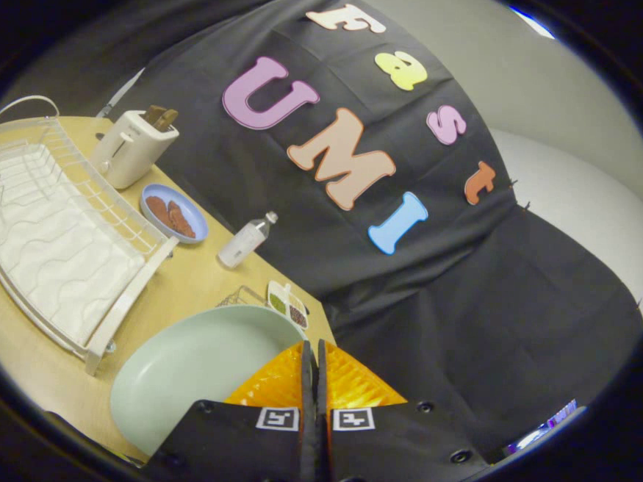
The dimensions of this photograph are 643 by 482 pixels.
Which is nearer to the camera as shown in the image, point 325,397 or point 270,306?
point 325,397

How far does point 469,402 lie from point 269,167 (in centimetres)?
125.0

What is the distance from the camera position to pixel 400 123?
0.802 m

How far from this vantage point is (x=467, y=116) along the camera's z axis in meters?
0.839

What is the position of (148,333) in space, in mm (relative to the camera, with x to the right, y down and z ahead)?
(-241, 146, 248)

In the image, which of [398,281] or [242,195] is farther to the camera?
[398,281]

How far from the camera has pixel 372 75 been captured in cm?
71.0

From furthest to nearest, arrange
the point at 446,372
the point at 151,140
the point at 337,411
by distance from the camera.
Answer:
the point at 446,372 → the point at 151,140 → the point at 337,411

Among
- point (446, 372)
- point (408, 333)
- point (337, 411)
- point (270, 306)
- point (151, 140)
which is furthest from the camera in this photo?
point (408, 333)

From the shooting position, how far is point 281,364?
10.4cm

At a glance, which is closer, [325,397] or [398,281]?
[325,397]

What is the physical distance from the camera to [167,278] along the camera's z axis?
362 millimetres

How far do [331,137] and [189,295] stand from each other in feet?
2.329

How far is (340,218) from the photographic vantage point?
87.7 cm

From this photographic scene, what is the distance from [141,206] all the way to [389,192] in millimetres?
811

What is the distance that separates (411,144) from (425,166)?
0.117m

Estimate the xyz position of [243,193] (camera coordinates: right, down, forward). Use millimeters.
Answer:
(-264, -186, 775)

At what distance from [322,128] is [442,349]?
1074mm

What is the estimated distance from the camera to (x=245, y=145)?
72.0 centimetres

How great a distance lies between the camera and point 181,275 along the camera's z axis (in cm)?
40.0

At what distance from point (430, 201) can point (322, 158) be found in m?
0.496

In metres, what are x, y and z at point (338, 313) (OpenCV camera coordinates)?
(0.076, 0.369, 1.028)

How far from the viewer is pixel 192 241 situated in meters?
0.471
